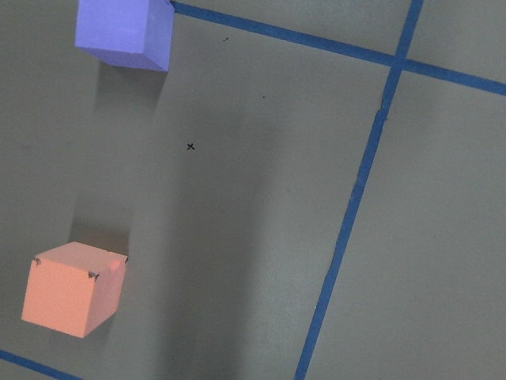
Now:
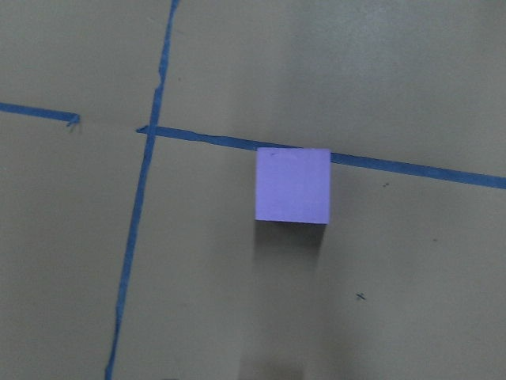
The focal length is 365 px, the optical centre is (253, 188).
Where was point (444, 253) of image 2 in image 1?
[272, 111]
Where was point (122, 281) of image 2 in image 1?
out of view
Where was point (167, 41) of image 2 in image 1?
out of view
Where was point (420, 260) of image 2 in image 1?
[249, 116]
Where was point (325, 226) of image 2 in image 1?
[164, 77]
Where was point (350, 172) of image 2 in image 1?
[193, 24]
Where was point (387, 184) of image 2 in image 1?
[227, 39]
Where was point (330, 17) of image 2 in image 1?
out of view
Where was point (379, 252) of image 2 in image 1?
[213, 106]
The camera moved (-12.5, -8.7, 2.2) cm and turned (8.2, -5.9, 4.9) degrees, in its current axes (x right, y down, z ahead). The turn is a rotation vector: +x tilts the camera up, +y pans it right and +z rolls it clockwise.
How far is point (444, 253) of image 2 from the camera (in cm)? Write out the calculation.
Same point in image 1: (272, 111)
Lens distortion: small
With the camera's turn undone = (272, 111) rotated by (-8.2, 5.9, -4.9) degrees = (305, 161)
Shift in x = 305 - 444 = -139 px
Pixels from centre = 305 - 253 = 52 px
Depth = (focal length · move right - pixels from centre · move ahead) / shift = (365 · (-12.5) - 52 · 2.2) / (-139) = (-4562.5 - 114.4) / (-139) = -4676.9 / (-139) = 33.6 cm
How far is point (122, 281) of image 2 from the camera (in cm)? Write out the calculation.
Same point in image 1: out of view, so can't triangulate
Estimated depth ≈ 38.2 cm
